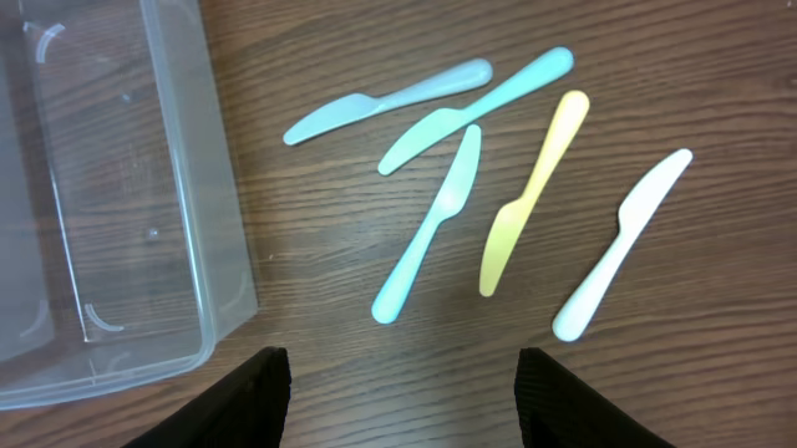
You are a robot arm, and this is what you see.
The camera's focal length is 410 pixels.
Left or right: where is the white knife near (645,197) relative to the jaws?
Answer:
The white knife near (645,197)? right.
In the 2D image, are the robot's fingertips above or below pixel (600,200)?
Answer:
In the 2D image, the robot's fingertips are below pixel (600,200).
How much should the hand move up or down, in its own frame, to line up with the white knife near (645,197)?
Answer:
Move 4 cm down.
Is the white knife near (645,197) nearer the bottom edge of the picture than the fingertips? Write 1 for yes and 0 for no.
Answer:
0.
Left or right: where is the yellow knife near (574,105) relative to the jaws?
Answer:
The yellow knife near (574,105)? right.
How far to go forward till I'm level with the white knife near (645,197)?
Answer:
22 cm ahead.
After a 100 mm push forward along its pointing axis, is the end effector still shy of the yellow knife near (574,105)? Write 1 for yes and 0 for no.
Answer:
1
